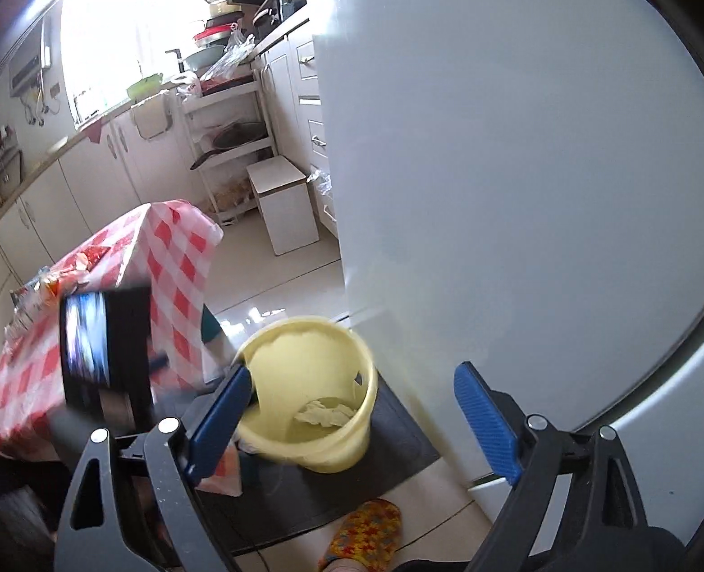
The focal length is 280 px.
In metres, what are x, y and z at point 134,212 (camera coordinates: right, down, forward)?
(-0.499, -0.175, 0.474)

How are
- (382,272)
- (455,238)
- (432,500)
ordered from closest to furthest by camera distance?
(455,238)
(382,272)
(432,500)

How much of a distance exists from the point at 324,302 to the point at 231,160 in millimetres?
857

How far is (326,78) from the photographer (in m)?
0.241

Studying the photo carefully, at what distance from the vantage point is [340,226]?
394 mm

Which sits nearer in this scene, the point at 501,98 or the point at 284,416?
the point at 501,98

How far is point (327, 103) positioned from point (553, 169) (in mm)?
255

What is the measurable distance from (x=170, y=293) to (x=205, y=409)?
0.509m

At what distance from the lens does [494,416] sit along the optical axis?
7.3 cm

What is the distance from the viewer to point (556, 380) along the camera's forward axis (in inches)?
5.63

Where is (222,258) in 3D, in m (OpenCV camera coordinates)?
(-0.534, -0.118, 1.049)

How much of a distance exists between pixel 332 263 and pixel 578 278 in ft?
2.819

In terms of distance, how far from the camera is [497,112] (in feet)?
0.362

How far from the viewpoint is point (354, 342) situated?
408 millimetres

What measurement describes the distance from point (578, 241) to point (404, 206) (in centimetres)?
15.5

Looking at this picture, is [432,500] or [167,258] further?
[167,258]

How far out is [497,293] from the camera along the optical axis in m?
0.175

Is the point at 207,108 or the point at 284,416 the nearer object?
the point at 284,416

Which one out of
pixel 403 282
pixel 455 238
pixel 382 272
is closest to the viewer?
pixel 455 238

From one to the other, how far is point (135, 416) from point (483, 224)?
0.236 metres

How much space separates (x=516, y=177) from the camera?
12.3cm

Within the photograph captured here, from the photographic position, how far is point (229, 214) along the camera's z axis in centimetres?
122.0

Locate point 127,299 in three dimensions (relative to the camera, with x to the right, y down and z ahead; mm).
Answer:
(-129, 7, 119)
